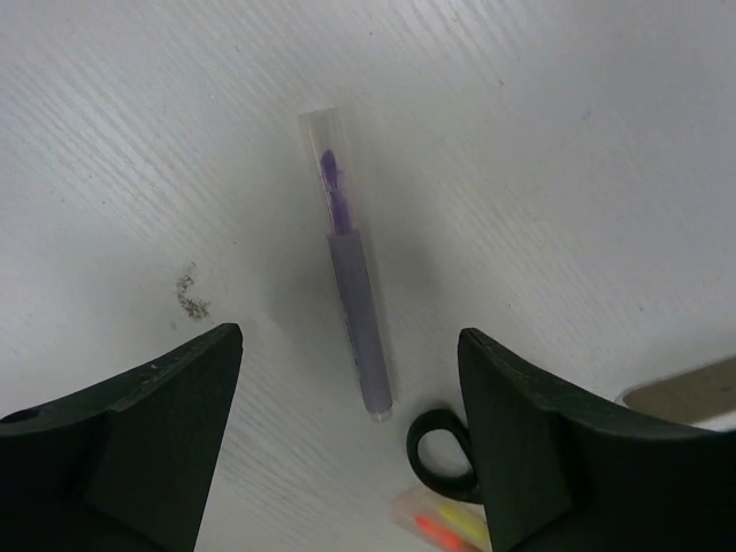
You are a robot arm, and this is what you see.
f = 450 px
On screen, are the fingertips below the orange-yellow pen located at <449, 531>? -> No.
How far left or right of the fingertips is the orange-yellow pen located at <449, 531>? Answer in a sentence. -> Laterally, the orange-yellow pen located at <449, 531> lies away from the gripper tips by 47mm to the right.
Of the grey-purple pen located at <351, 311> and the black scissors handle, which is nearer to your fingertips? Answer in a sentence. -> Of the grey-purple pen located at <351, 311> and the black scissors handle, the manipulator's fingertips sit nearer to the grey-purple pen.
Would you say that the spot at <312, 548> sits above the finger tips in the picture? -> No.
